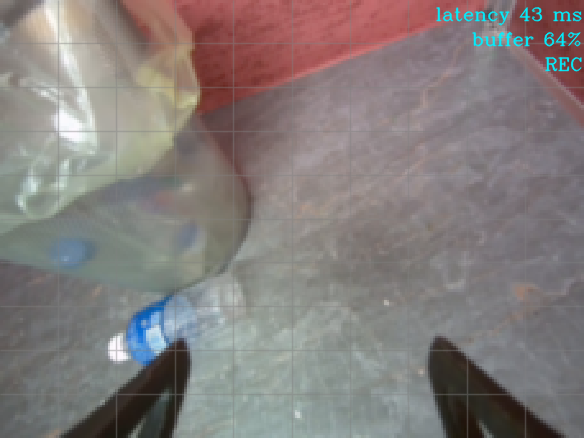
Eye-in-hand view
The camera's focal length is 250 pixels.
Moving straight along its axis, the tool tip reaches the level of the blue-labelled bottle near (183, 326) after 12.5 cm.
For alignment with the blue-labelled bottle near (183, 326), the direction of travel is left.
